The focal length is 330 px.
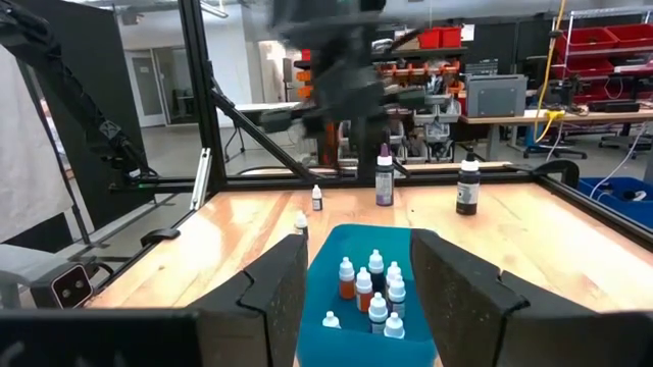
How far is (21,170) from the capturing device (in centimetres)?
248.4

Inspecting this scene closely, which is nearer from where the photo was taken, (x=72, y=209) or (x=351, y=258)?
(x=351, y=258)

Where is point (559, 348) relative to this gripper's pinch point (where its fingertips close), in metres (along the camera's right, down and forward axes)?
(0.023, 0.005, -0.062)

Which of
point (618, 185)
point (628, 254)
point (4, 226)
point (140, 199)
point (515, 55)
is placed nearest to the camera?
point (628, 254)

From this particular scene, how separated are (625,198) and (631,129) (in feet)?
8.03

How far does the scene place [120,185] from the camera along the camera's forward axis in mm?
884

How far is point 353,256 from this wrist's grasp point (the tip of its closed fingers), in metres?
0.32

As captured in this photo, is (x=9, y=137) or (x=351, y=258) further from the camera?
(x=9, y=137)

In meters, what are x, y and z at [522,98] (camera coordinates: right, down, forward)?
(1.393, -0.628, 2.381)

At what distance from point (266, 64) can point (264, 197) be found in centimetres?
424.8

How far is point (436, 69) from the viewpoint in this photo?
7.766ft

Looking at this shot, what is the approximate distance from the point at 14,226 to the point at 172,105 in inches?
99.61

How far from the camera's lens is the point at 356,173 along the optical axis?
801mm

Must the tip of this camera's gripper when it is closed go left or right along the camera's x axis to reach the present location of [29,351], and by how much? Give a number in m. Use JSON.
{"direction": "left", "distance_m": 0.043}

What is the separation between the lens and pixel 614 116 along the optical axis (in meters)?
2.30

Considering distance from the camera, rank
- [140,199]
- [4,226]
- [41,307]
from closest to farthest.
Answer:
[41,307], [4,226], [140,199]

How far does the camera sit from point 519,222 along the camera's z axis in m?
0.57

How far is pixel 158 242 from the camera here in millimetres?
582

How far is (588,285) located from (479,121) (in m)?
2.29

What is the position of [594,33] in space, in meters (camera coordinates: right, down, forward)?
(3.087, -1.780, 3.836)

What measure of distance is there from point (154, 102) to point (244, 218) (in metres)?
4.58

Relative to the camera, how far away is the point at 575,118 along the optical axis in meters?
2.32

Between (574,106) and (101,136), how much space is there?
9.890 feet

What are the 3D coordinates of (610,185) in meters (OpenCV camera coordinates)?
(2.505, 0.001, 2.929)

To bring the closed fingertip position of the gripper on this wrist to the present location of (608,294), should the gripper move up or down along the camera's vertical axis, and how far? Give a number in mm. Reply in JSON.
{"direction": "down", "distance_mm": 107}

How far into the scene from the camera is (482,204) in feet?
2.16

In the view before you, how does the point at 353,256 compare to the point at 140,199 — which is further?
the point at 140,199
